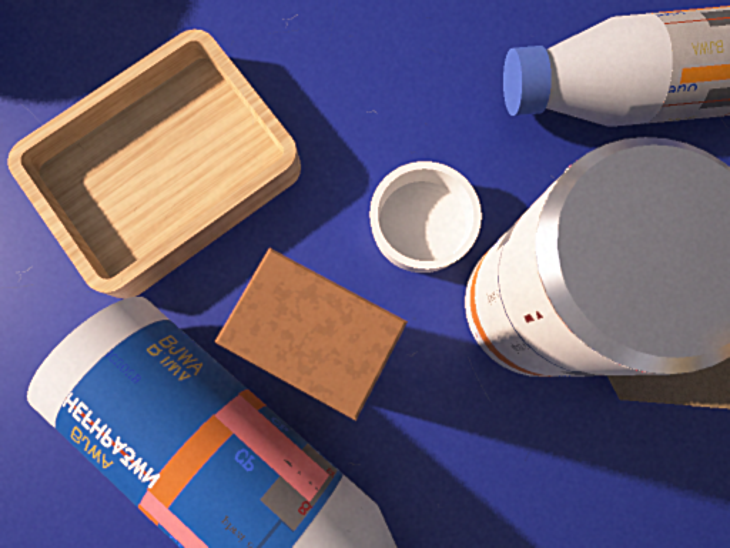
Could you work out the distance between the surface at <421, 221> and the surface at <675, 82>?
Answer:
0.12 m
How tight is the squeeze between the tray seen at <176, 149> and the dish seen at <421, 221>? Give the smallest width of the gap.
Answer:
0.04 m
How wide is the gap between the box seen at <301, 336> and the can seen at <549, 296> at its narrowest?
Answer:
0.04 m
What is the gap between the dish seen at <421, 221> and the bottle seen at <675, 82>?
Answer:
0.04 m
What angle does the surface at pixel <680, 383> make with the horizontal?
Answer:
90 deg
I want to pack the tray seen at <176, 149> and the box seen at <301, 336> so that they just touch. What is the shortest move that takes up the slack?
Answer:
0.05 m
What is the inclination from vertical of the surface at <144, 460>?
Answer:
75 deg
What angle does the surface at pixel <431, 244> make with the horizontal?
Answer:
0 deg
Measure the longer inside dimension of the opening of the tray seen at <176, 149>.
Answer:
0.10 m
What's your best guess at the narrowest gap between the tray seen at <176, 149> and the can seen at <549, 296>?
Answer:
0.10 m
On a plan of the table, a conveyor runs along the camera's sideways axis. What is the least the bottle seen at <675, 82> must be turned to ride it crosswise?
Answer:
85 deg
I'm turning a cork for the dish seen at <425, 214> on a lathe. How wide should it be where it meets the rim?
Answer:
0.04 m
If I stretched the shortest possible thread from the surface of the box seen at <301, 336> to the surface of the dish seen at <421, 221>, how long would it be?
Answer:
0.03 m
